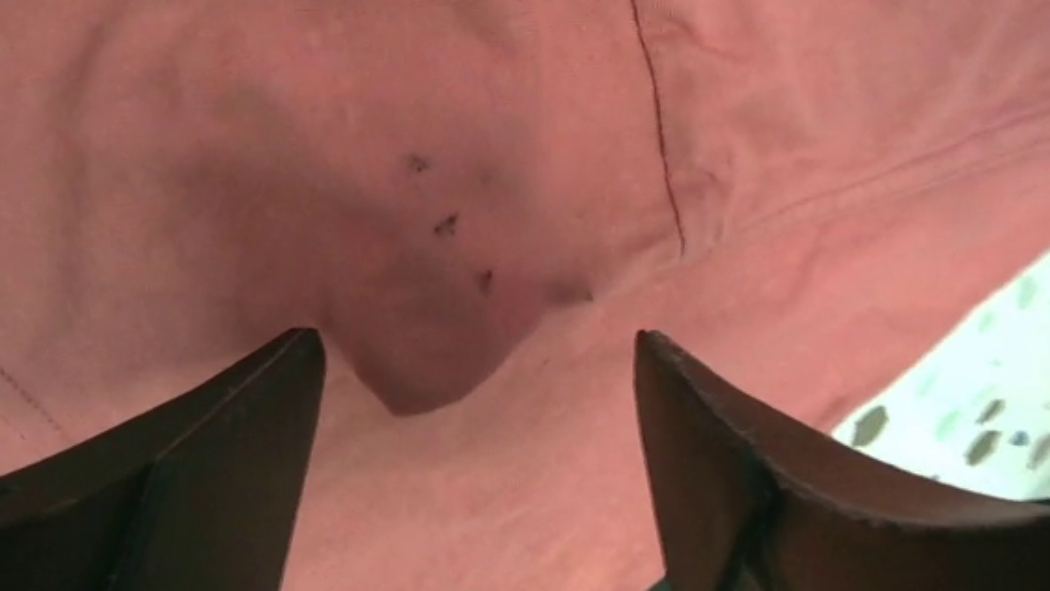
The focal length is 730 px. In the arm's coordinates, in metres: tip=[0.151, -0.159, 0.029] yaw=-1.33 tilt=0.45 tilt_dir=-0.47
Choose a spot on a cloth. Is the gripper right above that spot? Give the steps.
Cloth: pixel (476, 73)
Spot straight below the gripper: (448, 284)
Offset right in the image ≈ 0.007 m
Offset up in the image ≈ 0.049 m
Image right, in the arm's axes = (cos(yaw), sin(yaw)) = (cos(-1.33), sin(-1.33)) = (0.238, -0.971)
Image up, in the arm's axes = (-sin(yaw), cos(yaw)) = (0.971, 0.238)
Move = offset right × image right + offset up × image up = 0.007 × (0.238, -0.971) + 0.049 × (0.971, 0.238) = (0.049, 0.005) m
Target = tip + move = (0.151, -0.159) + (0.049, 0.005) = (0.200, -0.154) m
Distance to move = √(0.049² + 0.005²) = 0.049 m
Lined up (within 0.02 m)? 0.049 ≥ 0.02, so no
